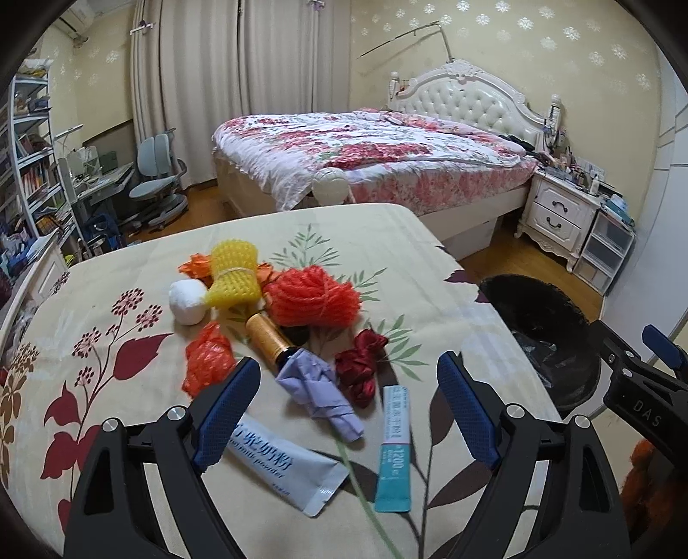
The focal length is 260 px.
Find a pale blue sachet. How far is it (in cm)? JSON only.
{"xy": [284, 470], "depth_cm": 13.2}
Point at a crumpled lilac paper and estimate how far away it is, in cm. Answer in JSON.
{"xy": [317, 393], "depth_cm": 16.7}
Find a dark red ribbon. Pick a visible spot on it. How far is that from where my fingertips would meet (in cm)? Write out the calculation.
Where the fingertips would meet: at (345, 358), depth: about 13.1 cm
Dark red ribbon: at (360, 366), depth: about 18.9 cm
Ahead = object depth - fingertip depth = 18.9 - 13.1 = 5.8 cm
Right of the fingertips: about 1.2 cm
Down from the fingertips: about 2.2 cm
Straight-line distance = sqrt(ahead^2 + right^2 + down^2) = sqrt(5.8^2 + 1.2^2 + 2.2^2) = 6.3 cm
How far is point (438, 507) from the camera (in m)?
0.123
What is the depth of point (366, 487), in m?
0.138
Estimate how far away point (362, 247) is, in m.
0.347
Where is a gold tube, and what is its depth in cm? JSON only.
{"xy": [269, 337], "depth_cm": 20.6}
